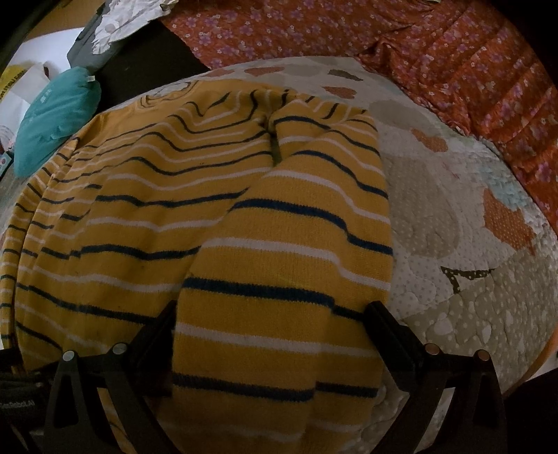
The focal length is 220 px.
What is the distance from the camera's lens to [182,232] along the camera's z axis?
0.410ft

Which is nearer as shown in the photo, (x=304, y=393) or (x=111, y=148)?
(x=304, y=393)

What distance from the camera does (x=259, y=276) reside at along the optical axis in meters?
0.09

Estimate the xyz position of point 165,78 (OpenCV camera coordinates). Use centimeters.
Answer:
(-31.3, -45.8, 42.4)

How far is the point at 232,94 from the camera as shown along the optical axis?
0.658 feet

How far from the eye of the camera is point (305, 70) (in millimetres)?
345

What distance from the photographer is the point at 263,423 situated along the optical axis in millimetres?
61

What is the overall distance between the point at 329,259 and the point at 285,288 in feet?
0.08

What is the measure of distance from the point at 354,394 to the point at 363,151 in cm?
16.2

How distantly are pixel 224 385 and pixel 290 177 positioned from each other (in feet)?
0.34

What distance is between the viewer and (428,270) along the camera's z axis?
0.11m

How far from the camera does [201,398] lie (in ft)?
0.21

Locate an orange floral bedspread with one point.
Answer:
[435,52]

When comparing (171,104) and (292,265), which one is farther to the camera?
(171,104)

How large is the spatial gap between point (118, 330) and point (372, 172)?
0.19 metres

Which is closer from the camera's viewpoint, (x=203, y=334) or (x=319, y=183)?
(x=203, y=334)

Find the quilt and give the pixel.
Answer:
(464,279)

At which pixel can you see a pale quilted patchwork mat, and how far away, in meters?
[453, 244], 0.117 meters

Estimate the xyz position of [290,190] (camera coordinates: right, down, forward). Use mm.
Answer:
(8, -25, 106)

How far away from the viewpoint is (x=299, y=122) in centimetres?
15.9
